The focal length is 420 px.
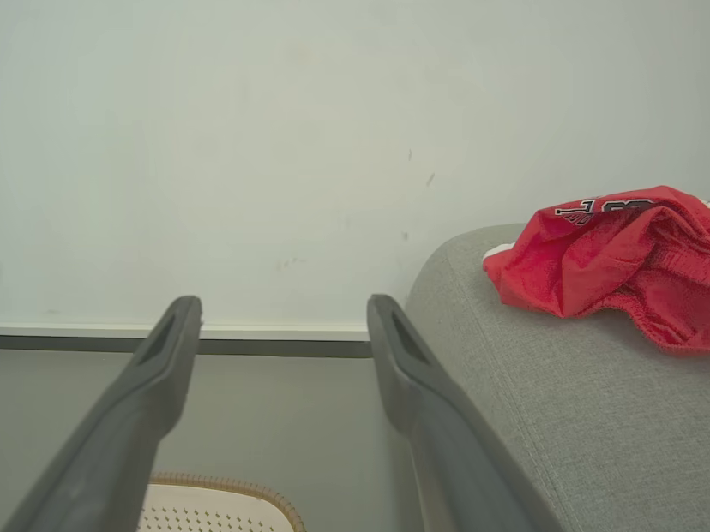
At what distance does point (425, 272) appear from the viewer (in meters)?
0.523

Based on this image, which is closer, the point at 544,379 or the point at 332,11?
the point at 544,379

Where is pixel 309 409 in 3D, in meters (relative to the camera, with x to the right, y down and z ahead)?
(-0.075, 0.244, 0.680)

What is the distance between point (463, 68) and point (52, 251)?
0.728 meters

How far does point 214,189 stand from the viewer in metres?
0.636

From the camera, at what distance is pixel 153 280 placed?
0.707m

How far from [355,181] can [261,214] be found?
0.156m

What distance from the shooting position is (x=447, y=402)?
0.251ft

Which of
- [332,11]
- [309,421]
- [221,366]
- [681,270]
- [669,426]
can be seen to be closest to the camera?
[669,426]

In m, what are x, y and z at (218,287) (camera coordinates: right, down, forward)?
(-0.244, 0.037, 0.714)

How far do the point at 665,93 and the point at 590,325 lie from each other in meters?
0.436

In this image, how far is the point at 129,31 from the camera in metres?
0.535

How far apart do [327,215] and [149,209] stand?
0.293 meters

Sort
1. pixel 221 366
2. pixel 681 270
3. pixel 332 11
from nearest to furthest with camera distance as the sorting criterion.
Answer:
pixel 681 270, pixel 332 11, pixel 221 366

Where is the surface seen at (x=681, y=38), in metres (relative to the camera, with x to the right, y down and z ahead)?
(0.403, -0.281, 0.556)

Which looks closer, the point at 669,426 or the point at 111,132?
the point at 669,426

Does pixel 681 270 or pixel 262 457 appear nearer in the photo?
pixel 681 270

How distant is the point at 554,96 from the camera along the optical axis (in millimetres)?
587

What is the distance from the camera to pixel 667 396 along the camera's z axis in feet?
0.868

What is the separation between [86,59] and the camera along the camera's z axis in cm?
54.7

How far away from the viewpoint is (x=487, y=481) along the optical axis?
2.44 inches

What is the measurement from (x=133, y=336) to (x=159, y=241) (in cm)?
22.0

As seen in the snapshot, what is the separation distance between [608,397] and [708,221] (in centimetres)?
13.8
